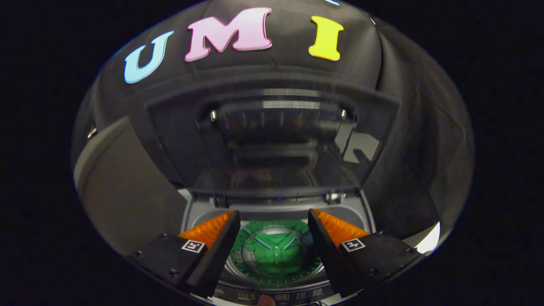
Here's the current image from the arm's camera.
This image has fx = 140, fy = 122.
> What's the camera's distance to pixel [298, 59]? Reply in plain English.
About 16.9 inches.
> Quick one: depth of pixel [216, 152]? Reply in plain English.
About 7.7 inches from the camera.
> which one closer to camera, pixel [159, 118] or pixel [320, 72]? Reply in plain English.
The nearer one is pixel [159, 118].
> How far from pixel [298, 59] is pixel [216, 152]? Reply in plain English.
21.7 inches
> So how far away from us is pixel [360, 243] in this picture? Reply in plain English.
2.5 inches from the camera.
